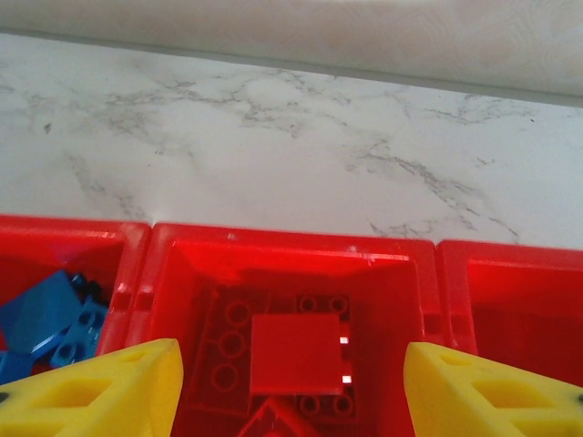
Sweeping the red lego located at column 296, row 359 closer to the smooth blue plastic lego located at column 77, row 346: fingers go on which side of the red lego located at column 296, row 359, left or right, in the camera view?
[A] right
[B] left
[A]
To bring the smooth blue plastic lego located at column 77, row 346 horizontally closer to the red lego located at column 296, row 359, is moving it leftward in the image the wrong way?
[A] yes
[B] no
[A]
